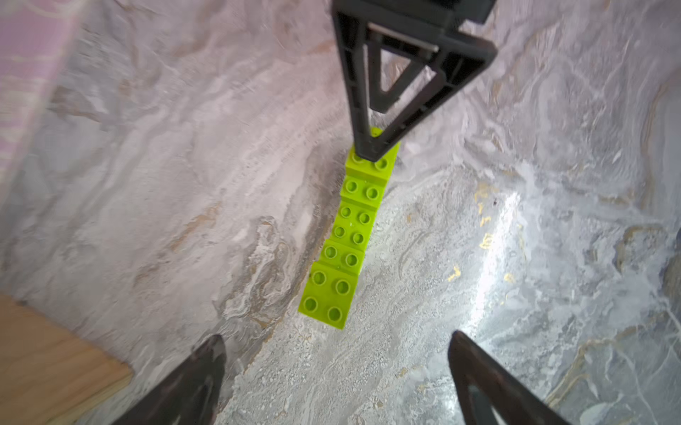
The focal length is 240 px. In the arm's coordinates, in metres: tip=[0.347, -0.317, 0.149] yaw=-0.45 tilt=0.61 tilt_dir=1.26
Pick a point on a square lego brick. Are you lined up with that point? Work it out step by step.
Square lego brick: pixel (332, 285)
Spot straight below the gripper: (347, 304)
Error right in the picture ≈ -0.010 m
Error up in the picture ≈ 0.011 m
Picture right, in the arm's axes = (cos(yaw), sin(yaw)) = (cos(-0.45), sin(-0.45)) = (0.900, -0.435)
Picture up, in the arm's axes = (-sin(yaw), cos(yaw)) = (0.435, 0.900)
Move = error right * picture right + error up * picture up = -0.010 * (0.900, -0.435) + 0.011 * (0.435, 0.900) = (-0.004, 0.014) m
Goal = tip + move = (0.347, -0.317) + (-0.004, 0.014) = (0.343, -0.303) m
Length of the move = sqrt((-0.004)^2 + 0.014^2) = 0.015 m
Lined up (within 0.02 m)? 0.015 < 0.02, so yes
